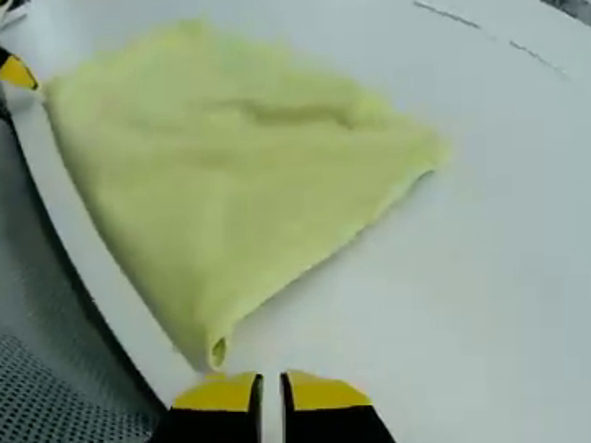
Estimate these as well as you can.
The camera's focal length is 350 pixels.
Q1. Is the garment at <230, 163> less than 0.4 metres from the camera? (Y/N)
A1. Y.

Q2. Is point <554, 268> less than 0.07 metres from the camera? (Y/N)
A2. N.

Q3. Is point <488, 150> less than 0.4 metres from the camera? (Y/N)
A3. Y.

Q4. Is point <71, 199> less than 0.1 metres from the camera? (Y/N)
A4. N.

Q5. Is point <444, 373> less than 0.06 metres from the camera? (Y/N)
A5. N.

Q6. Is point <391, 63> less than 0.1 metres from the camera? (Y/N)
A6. N.

